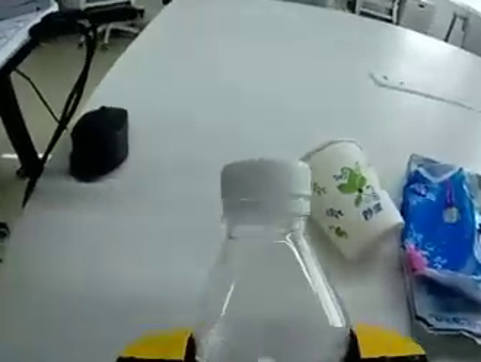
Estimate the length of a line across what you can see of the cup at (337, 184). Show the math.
Actual span ≈ 8.3 cm
Opposite edges: (316, 148), (373, 244)
Span in the image = sqrt((373 - 316)^2 + (244 - 148)^2) = 112 px
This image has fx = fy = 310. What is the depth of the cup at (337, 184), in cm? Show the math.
Depth = focal length * actual span / span in the image = 310 * 8.3 / 112 = 23.0 cm
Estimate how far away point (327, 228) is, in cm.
22.7
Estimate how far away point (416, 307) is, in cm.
20.4
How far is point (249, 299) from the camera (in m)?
0.084
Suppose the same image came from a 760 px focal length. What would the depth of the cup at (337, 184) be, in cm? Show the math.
Depth = focal length * actual span / span in the image = 760 * 8.3 / 112 = 56.3 cm
